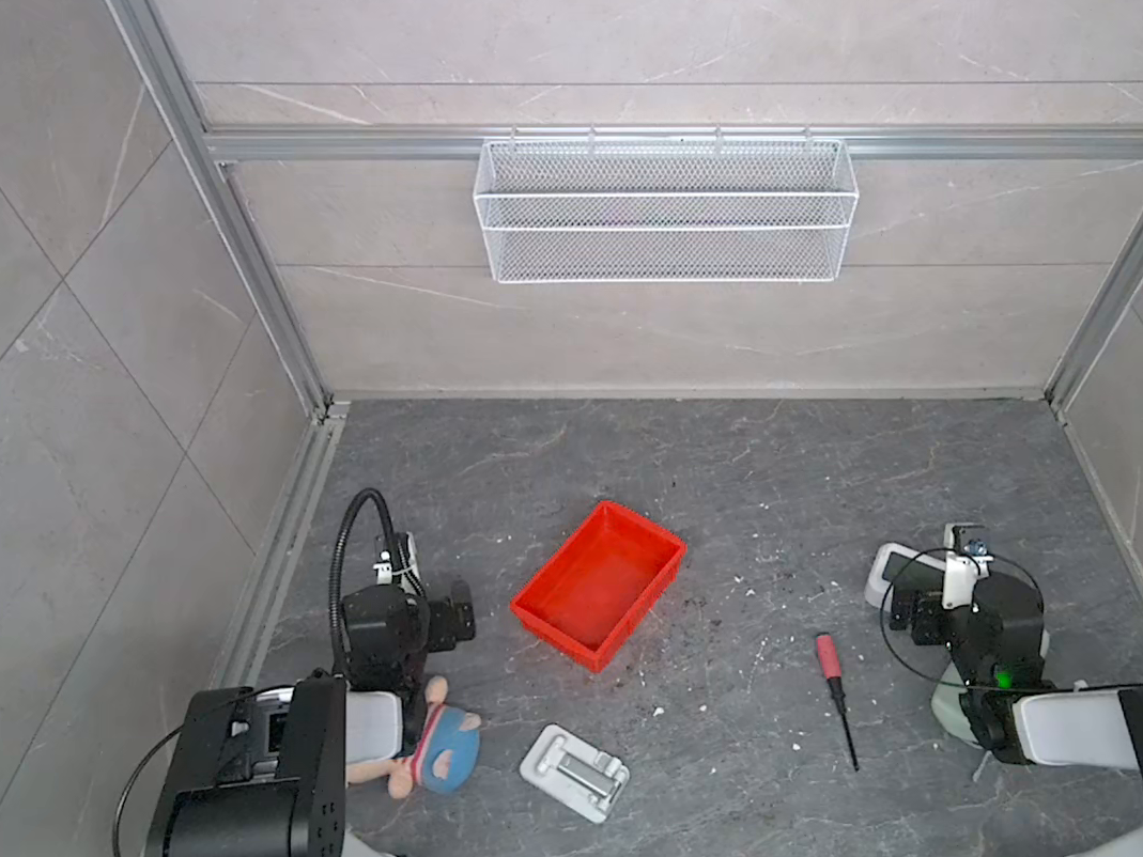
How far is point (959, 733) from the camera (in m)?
0.869
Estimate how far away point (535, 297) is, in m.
1.142
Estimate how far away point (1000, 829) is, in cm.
83.0
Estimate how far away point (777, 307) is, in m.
1.153
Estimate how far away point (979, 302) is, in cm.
114.3
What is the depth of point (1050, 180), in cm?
100.0
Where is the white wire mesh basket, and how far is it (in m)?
(543, 207), 0.921 m
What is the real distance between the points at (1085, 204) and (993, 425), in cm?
33.9
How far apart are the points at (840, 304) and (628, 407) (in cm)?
35.7
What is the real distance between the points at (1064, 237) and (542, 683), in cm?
90.8
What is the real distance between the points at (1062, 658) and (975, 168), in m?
0.622
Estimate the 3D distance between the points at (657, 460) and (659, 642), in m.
0.297
